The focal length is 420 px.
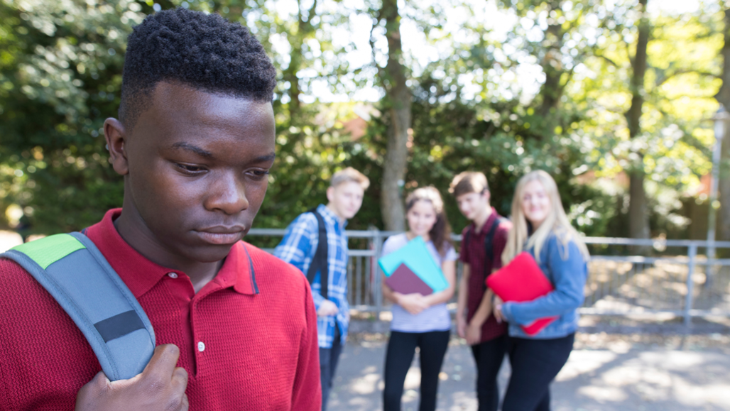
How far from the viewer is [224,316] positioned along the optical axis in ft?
3.39

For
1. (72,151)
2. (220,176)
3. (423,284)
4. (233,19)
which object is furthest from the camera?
(72,151)

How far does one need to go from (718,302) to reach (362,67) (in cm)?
732

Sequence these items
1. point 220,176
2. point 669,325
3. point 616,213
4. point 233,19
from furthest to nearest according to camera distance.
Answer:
point 616,213, point 669,325, point 233,19, point 220,176

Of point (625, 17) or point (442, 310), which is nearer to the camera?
point (442, 310)

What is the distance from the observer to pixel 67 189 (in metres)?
7.54

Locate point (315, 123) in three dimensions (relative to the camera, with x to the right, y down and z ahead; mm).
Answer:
(-898, -1486, 7570)

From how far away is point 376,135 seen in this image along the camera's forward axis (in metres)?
8.41

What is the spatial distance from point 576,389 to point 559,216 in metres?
2.66

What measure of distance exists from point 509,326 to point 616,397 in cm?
244

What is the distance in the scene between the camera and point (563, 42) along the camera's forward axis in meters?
7.16

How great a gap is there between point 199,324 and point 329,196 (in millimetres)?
2298

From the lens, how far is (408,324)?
3207 millimetres

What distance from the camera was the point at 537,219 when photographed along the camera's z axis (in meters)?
2.99

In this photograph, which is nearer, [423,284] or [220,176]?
[220,176]

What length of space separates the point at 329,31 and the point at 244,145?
267 inches

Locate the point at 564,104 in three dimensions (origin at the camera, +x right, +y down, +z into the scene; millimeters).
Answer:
(3926, -1980, 8172)

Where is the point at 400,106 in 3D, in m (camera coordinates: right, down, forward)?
(0.63, -1.75, 7.33)

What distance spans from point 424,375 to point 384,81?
5.27 m

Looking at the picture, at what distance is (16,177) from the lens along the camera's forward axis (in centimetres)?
1114

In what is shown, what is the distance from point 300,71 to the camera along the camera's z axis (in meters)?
6.84

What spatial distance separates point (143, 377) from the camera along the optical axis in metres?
0.79

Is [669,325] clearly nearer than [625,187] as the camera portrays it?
Yes
